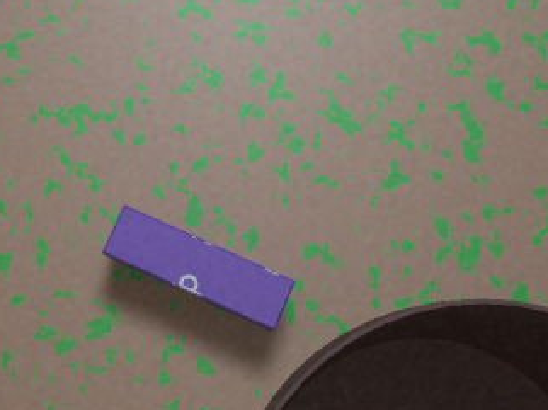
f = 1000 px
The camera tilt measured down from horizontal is 82 deg.
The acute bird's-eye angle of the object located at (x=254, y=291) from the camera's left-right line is 23 deg.
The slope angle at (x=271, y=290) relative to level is 0 deg.
